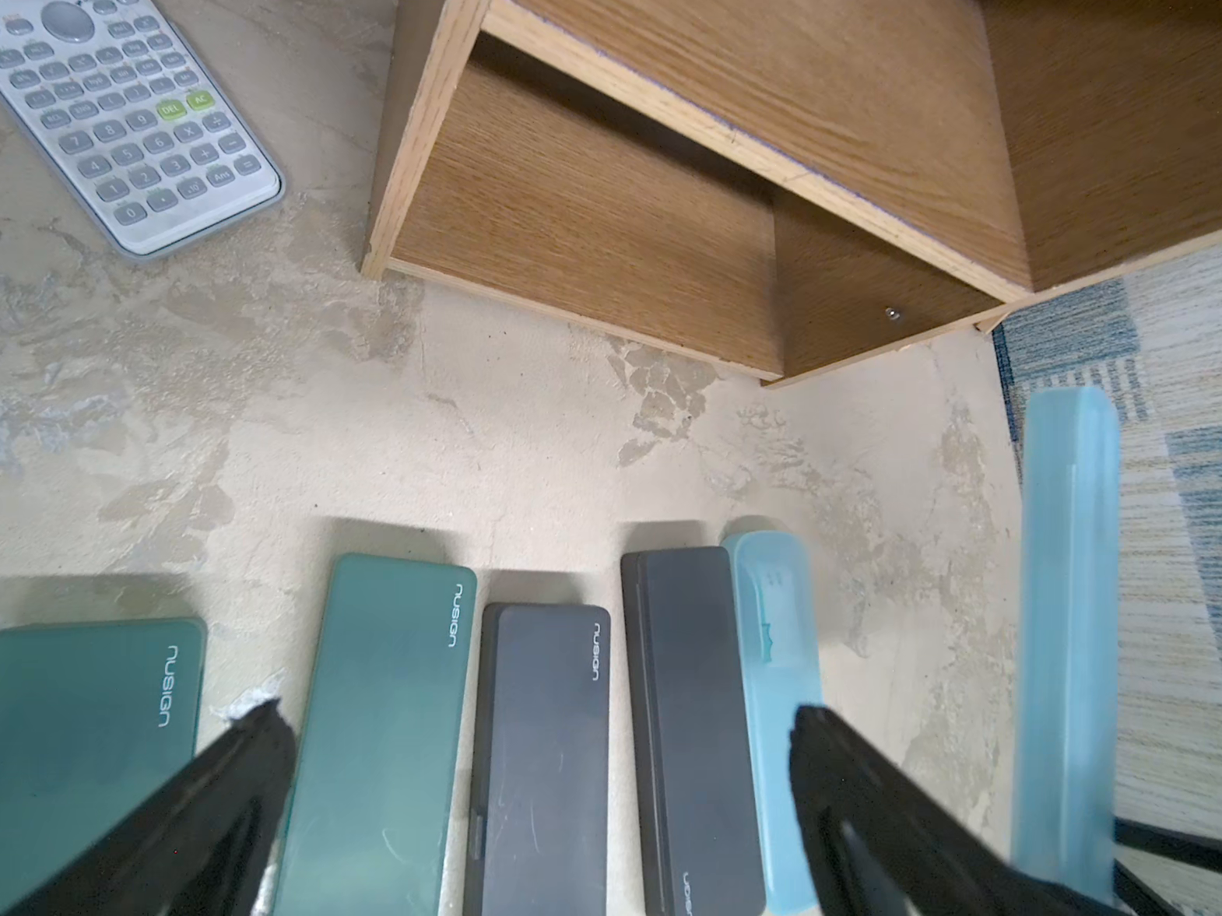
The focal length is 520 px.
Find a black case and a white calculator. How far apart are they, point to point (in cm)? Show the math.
Black case: at (697, 801), depth ≈ 28.9 cm
White calculator: at (95, 71), depth ≈ 23.2 cm
Offset across the image ≈ 44.4 cm
Depth offset = 28.9 − 23.2 = 5.7 cm
Total distance = √(offset across the image² + depth offset²) = √(44.4² + 5.7²) = 44.8 cm
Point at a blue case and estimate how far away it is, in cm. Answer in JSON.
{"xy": [769, 560], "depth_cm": 36.0}
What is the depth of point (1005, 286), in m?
0.260
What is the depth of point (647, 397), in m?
0.359
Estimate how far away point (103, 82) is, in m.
0.232
